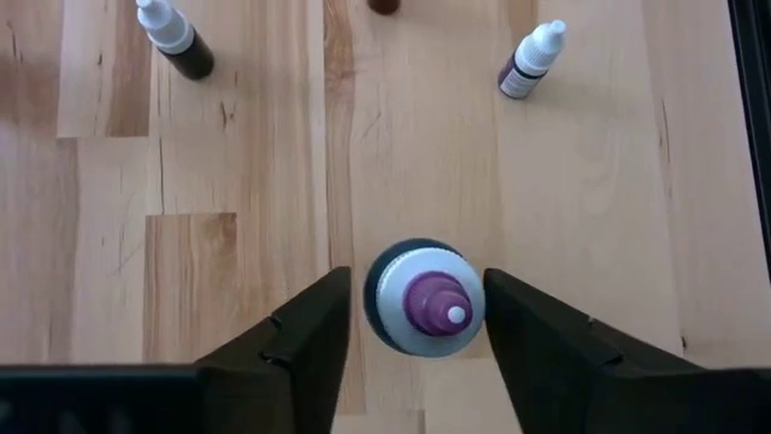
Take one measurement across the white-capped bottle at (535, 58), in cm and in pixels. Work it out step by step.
Real size ≈ 1.7 cm
Opposite edges: (518, 46), (548, 68)
Size in pixels = √((548 - 518)² + (68 - 46)²) = 37 px
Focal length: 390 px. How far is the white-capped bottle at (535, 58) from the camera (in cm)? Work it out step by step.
Distance from the camera = focal length · real size / size in pixels = 390 · 1.7 / 37 = 17.9 cm
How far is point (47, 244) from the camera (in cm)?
17.9
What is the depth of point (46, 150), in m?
0.184
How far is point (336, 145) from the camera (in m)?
0.194
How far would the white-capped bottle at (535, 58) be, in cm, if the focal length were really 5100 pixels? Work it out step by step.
Distance from the camera = focal length · real size / size in pixels = 5100 · 1.7 / 37 = 234.3 cm
